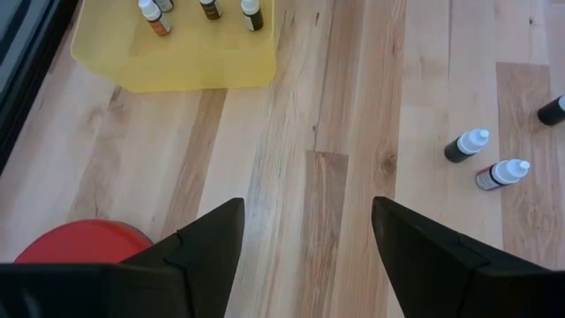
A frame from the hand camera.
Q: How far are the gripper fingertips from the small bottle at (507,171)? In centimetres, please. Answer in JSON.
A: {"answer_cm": 18.6}
